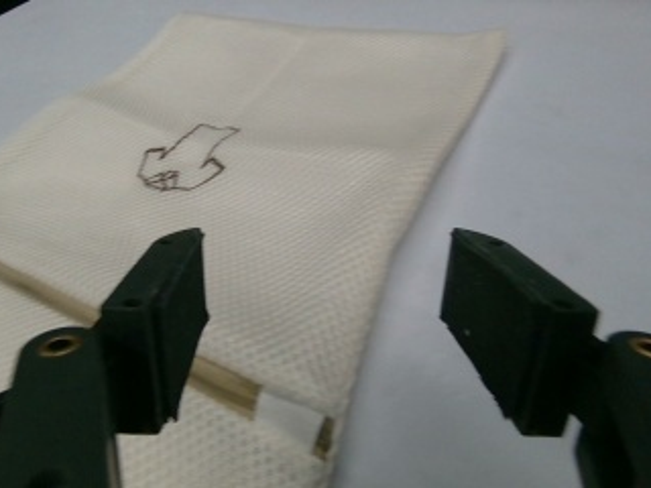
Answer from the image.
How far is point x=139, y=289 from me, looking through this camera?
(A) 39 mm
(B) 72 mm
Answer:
(B)
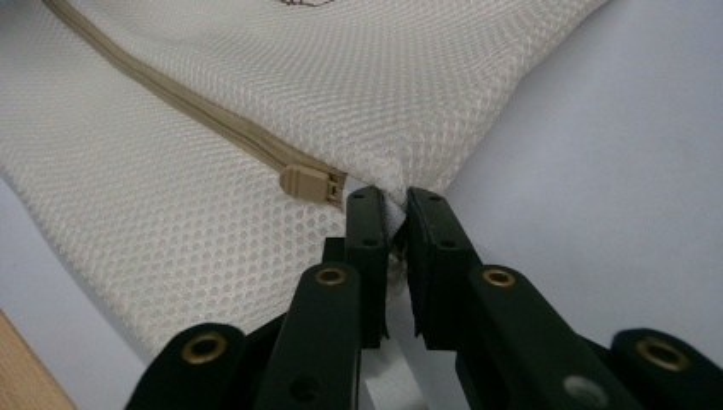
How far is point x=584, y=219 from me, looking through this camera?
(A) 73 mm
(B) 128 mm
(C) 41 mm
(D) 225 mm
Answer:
(B)
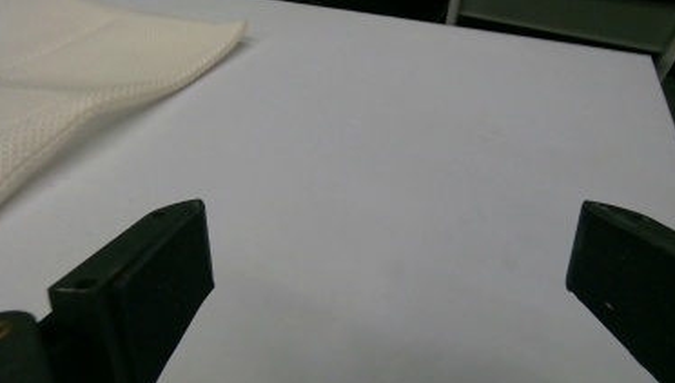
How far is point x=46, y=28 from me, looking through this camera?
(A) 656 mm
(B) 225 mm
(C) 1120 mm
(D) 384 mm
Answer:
(D)
